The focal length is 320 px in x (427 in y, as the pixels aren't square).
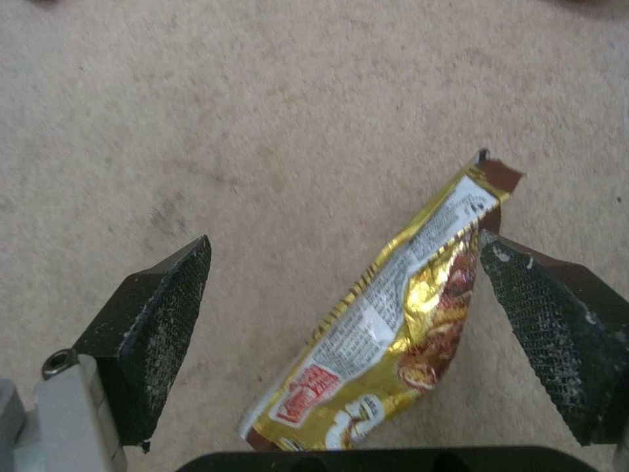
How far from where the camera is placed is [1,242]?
0.23 metres
